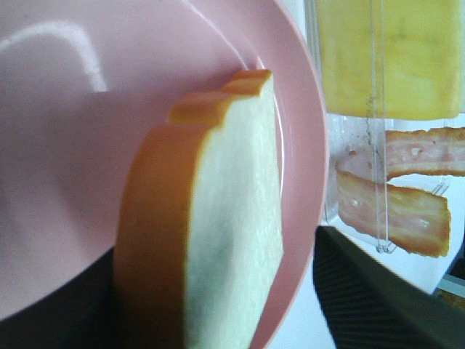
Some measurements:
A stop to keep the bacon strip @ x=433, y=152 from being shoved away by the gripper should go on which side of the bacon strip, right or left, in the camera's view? right
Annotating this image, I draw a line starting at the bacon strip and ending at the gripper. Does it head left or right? left
